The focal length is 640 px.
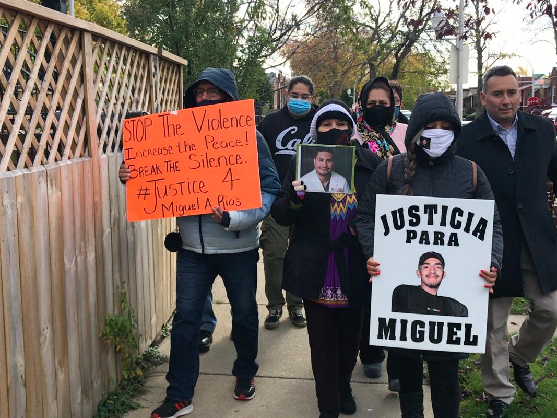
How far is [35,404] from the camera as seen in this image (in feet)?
9.87

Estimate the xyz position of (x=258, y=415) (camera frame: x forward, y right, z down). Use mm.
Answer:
(3829, -118, 1232)

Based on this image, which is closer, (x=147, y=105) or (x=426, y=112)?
(x=426, y=112)

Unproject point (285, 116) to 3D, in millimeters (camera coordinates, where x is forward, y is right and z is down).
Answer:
(5275, 57, -761)

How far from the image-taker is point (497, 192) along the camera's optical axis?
3.61 m

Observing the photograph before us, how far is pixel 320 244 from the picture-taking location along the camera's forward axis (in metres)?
3.48

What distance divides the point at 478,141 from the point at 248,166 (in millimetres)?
1336

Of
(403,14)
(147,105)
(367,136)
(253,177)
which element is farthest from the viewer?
(403,14)

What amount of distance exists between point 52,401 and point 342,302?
5.07 feet

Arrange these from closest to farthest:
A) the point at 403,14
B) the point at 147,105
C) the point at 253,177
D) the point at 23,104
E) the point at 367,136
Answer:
the point at 23,104 → the point at 253,177 → the point at 367,136 → the point at 147,105 → the point at 403,14

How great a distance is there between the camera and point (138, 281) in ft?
14.8

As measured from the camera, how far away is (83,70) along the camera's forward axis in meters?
3.64

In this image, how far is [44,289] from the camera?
3.06 meters

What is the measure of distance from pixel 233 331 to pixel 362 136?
1509 millimetres

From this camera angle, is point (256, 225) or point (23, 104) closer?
point (23, 104)

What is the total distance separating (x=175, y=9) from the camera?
9.05 m

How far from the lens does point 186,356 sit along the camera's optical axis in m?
3.77

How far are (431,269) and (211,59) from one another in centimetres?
695

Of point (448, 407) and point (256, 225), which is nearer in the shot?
point (448, 407)

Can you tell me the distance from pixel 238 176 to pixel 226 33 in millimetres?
6610

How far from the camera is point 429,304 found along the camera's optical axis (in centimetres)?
304

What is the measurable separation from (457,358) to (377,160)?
4.00 feet

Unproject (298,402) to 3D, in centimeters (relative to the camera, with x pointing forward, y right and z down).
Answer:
(399, 12, 121)
